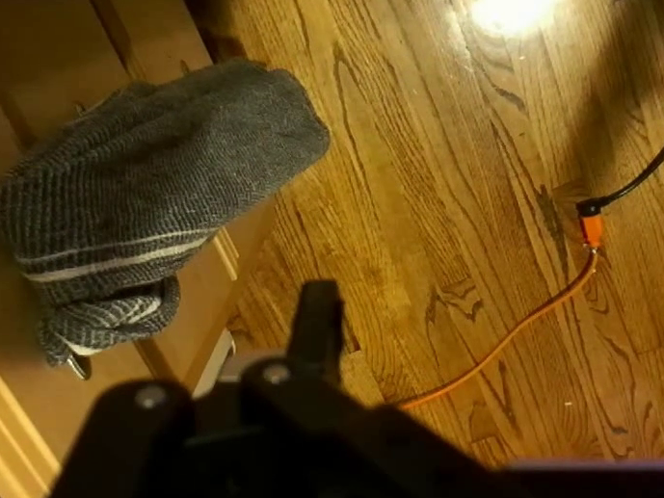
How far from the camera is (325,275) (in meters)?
1.24

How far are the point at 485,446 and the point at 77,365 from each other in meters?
1.11

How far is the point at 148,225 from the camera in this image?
39.5cm

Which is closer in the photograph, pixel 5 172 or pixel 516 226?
pixel 5 172

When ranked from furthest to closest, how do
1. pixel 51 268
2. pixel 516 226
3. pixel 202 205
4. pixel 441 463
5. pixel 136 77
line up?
pixel 516 226 → pixel 136 77 → pixel 202 205 → pixel 51 268 → pixel 441 463

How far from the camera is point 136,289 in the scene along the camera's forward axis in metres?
0.40

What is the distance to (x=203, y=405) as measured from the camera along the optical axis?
0.12m

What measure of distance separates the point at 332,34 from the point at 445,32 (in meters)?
0.17

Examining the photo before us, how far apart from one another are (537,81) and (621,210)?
0.880 feet

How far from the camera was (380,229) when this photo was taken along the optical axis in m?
1.21

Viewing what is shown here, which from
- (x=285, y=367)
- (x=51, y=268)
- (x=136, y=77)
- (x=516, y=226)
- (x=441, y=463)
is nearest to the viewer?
(x=441, y=463)

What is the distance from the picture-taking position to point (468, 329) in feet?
4.15

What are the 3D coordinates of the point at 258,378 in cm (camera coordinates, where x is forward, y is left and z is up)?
(11.5, 1.2, -2.1)

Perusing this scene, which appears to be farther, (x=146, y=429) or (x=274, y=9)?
(x=274, y=9)

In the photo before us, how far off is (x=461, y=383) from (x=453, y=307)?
0.16 meters

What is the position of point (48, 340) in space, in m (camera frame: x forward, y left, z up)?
(0.360, 0.137, -0.045)

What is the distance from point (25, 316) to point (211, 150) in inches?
6.70

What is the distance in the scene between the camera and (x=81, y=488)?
92mm

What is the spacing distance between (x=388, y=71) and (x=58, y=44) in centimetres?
64.5

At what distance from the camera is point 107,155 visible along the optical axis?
39.0 cm

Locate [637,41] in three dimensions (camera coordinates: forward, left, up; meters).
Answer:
(1.065, -0.477, 0.324)

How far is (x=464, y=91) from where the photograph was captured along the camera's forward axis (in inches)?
43.99

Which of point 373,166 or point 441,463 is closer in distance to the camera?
point 441,463
